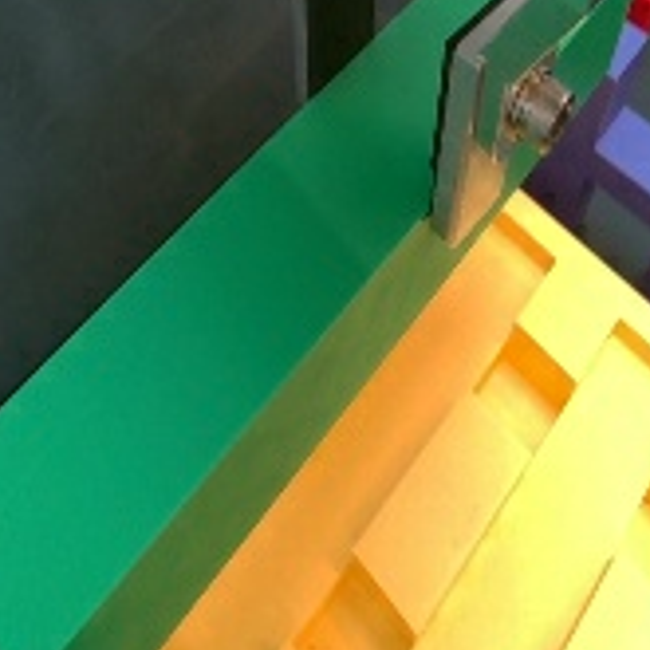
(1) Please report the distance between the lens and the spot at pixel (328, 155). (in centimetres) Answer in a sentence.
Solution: In camera coordinates, the spot at pixel (328, 155) has a depth of 13.9 cm.
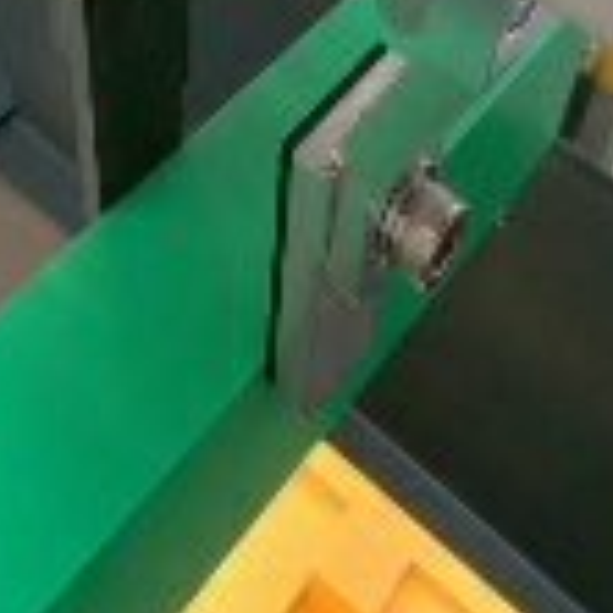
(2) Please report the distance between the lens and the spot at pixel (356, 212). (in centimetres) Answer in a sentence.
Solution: In camera coordinates, the spot at pixel (356, 212) has a depth of 11.0 cm.
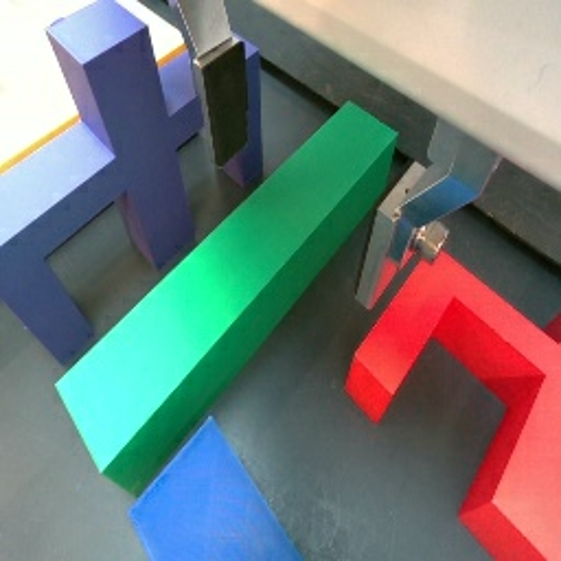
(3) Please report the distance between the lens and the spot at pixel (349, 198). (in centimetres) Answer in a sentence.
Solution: In camera coordinates, the spot at pixel (349, 198) has a depth of 19.0 cm.
